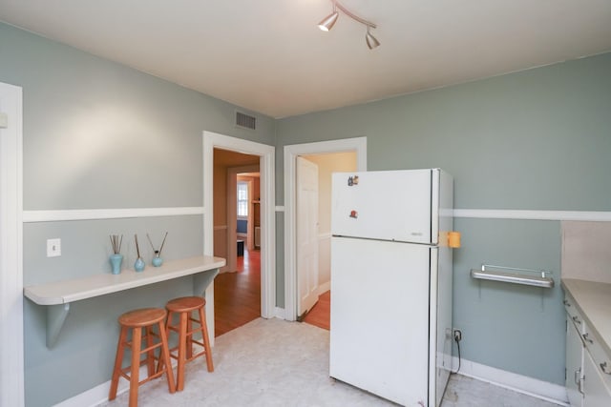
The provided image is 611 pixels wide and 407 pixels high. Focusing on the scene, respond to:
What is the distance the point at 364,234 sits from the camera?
2.13 metres

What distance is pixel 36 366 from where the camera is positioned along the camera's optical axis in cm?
179

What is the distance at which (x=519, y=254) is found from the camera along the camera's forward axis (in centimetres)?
226

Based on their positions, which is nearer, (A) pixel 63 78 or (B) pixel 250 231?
(A) pixel 63 78

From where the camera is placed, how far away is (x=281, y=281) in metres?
3.60

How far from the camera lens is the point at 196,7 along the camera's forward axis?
5.00 feet

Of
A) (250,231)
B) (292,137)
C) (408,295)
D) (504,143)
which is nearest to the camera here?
(408,295)

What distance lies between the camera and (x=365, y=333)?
2123 mm

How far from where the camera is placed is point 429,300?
6.14 ft

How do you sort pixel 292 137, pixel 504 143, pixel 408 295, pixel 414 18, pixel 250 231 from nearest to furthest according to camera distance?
pixel 414 18 < pixel 408 295 < pixel 504 143 < pixel 292 137 < pixel 250 231

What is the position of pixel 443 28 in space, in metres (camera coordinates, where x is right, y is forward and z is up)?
(0.80, 1.70, 1.02)

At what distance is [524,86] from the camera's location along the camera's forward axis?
2232mm

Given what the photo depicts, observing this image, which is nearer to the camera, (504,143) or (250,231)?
(504,143)

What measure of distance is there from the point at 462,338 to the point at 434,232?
4.15 feet

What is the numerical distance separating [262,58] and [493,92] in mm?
1831

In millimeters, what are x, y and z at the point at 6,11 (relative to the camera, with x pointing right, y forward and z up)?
(-1589, 1559, 1018)

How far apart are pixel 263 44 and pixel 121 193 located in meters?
1.48

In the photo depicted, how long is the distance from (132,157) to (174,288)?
1145mm

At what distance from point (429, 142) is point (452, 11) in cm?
122

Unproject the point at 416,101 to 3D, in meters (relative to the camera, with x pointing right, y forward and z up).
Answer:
(1.02, 2.68, 0.93)

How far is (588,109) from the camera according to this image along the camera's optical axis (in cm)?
204

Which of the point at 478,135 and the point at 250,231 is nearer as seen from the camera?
the point at 478,135

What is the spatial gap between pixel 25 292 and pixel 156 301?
855 millimetres
